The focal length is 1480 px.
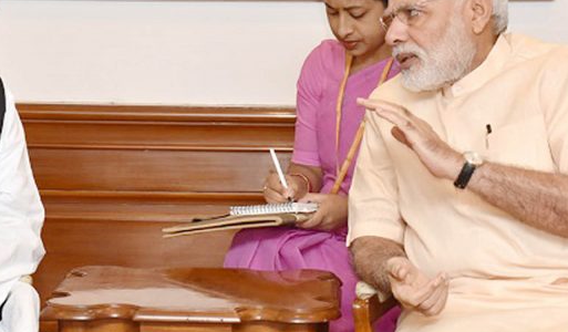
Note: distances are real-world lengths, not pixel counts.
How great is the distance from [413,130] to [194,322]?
69 cm

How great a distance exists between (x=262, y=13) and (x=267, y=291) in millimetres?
1513

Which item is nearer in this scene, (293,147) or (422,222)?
(422,222)

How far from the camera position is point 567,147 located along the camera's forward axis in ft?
12.0

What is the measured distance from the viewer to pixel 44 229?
5.08 m

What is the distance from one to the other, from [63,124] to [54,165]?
15cm

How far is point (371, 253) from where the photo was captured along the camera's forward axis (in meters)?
3.76

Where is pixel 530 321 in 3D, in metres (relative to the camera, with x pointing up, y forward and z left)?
(-0.37, 3.51, -0.58)

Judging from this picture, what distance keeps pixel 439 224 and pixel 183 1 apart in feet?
5.07

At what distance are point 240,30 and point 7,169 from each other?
1.33m

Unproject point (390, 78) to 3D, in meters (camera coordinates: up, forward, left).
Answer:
(0.25, 4.28, -0.30)

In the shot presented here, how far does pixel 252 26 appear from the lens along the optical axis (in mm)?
4955

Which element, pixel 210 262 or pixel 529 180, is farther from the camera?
pixel 210 262

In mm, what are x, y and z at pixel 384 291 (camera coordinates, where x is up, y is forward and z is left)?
(-314, 3713, -252)

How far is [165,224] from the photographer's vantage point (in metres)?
5.09

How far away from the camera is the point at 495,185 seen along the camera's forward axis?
3.54m

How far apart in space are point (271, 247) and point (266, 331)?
0.71m

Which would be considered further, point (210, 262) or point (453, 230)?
point (210, 262)

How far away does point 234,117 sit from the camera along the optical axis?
498 cm

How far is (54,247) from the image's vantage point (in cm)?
508

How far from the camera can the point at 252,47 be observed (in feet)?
16.3
